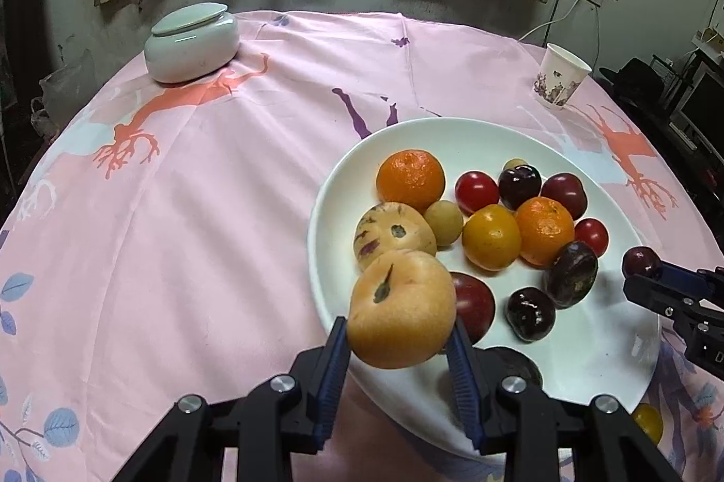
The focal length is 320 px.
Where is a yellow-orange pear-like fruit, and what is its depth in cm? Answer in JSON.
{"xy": [402, 308], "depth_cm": 9.8}
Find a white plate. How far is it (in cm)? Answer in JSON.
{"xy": [603, 360], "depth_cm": 17.3}
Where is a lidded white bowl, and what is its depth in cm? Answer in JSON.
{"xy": [192, 41], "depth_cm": 26.2}
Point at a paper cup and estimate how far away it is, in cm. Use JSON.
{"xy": [561, 76], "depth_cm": 34.2}
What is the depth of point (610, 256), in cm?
22.4
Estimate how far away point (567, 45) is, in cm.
93.3
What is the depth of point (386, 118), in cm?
28.1
